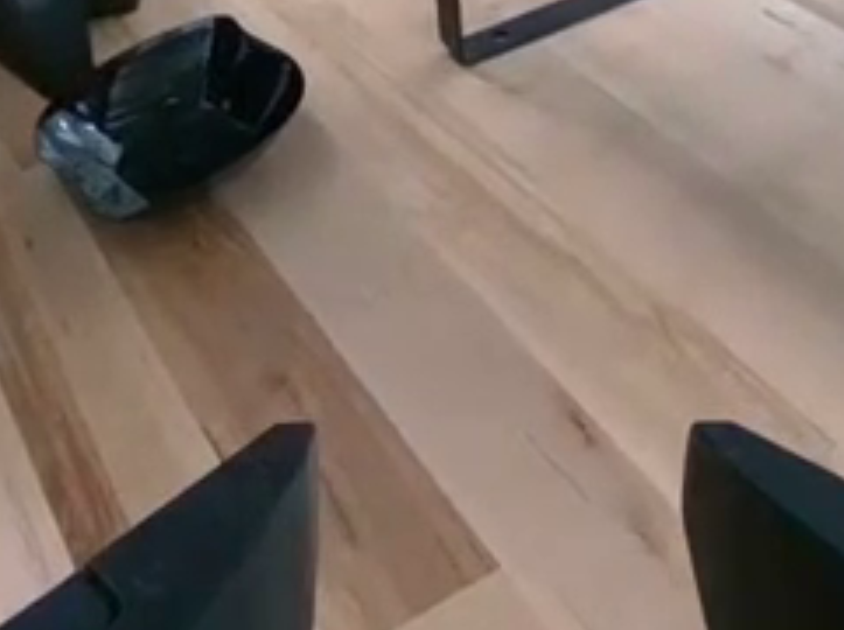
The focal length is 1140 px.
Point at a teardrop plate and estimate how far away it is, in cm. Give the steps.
Location: (187, 103)
Endpoints: (64, 183), (271, 45)
Size in the image = √((271 - 64)² + (183 - 45)²) = 249 px
Real size ≈ 8.4 cm
Depth = focal length · real size / size in the image = 1140 · 8.4 / 249 = 38.5 cm
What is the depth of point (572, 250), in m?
0.34
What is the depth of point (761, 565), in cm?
8.7
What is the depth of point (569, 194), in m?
0.36
